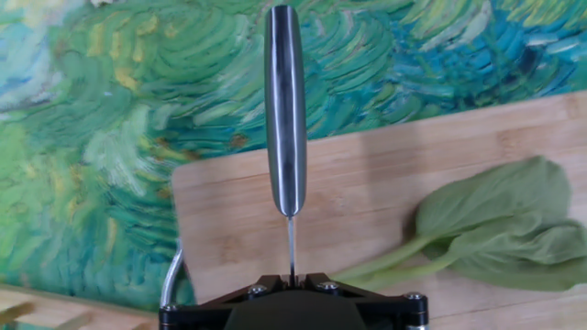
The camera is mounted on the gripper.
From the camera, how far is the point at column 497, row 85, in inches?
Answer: 11.8 in
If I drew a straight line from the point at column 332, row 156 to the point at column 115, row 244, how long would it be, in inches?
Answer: 6.7 in
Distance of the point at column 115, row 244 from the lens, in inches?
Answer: 11.9 in
